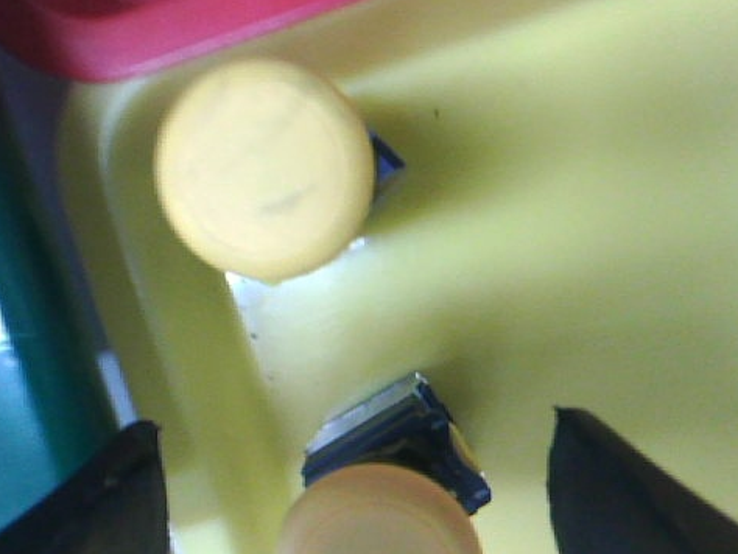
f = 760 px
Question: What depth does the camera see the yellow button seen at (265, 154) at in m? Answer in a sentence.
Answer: The yellow button seen at (265, 154) sits about 0.131 m away.

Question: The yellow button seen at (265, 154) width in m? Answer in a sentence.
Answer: My estimate is 0.038 m.

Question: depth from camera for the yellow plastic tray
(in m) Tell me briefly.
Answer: 0.199 m.

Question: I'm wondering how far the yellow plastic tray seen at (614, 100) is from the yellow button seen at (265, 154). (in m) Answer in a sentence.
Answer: That's roughly 0.110 m.

